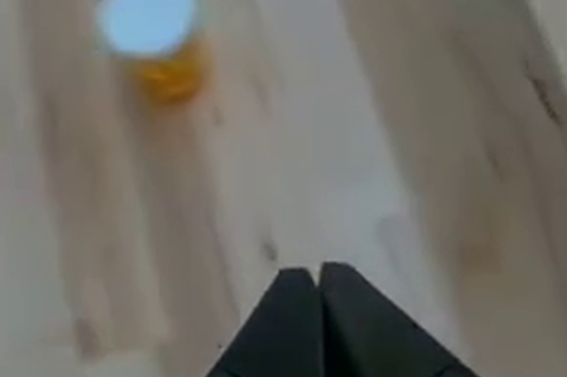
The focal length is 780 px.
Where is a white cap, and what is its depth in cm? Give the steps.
Position in the image: (150, 6)
Edges: (99, 12), (195, 12)
Apparent span = 195 - 99 = 96 px
Real span ≈ 4.5 cm
Distance from the camera = focal length × real span / apparent span = 780 × 4.5 / 96 = 36.6 cm
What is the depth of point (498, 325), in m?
0.356
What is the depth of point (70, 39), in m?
0.432
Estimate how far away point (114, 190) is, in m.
0.400
